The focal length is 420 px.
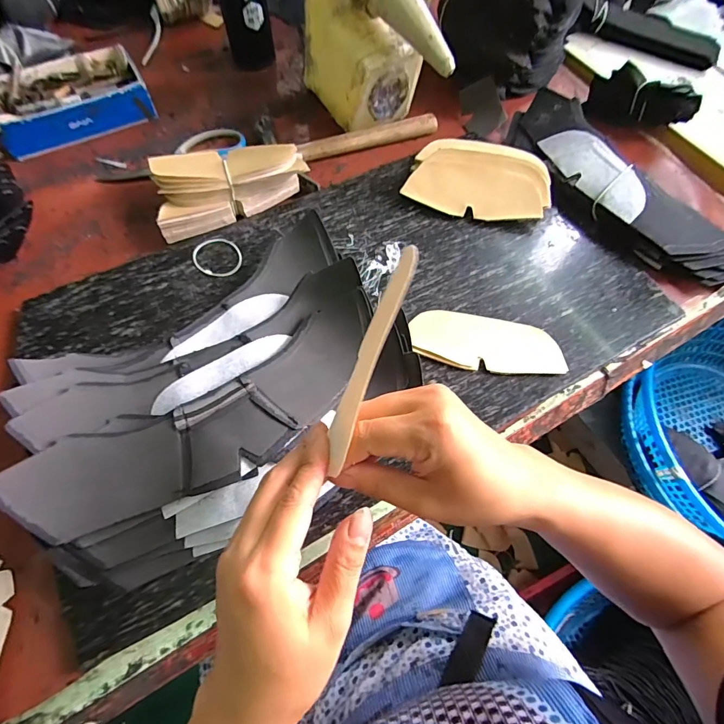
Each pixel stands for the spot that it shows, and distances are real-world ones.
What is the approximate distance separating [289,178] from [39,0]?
1.673 ft

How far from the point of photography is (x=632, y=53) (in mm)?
662

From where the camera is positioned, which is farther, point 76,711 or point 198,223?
point 198,223

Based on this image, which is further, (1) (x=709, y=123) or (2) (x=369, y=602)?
(1) (x=709, y=123)

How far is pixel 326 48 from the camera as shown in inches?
20.17

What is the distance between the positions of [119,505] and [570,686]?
1.103 feet

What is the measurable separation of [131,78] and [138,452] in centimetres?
51.5

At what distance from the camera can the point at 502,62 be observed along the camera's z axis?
56.2 centimetres

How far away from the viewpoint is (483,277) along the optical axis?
47.7 centimetres

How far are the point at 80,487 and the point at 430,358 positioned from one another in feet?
1.055

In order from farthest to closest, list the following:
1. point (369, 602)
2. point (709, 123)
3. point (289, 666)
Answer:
point (709, 123), point (369, 602), point (289, 666)

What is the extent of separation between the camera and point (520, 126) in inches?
22.93

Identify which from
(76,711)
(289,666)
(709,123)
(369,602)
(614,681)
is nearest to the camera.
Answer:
(289,666)

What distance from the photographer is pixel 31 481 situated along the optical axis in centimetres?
30.9

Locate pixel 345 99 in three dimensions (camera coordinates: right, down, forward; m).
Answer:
(-0.021, -0.340, 0.540)

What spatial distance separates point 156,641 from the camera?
332 mm

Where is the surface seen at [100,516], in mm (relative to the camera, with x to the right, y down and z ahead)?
(-198, 117, 317)

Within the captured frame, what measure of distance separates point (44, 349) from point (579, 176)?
63.2 cm

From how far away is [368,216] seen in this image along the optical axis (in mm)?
508

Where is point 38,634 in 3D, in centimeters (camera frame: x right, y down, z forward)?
(-25.0, 21.0, 32.3)

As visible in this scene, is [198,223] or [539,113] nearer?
[198,223]

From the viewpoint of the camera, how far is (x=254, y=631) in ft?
0.642
